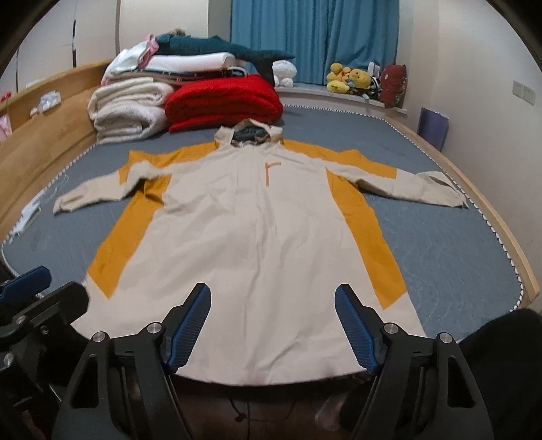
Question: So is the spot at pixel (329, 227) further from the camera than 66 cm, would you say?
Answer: No

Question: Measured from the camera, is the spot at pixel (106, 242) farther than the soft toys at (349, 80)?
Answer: No

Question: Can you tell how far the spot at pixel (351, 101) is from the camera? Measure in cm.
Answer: About 121 cm from the camera.

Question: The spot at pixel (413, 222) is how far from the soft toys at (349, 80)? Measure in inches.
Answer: Roughly 51 in.

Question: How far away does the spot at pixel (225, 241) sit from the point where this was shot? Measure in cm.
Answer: Close to 36 cm.

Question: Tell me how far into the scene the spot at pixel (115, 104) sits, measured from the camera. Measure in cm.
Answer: Around 76 cm.

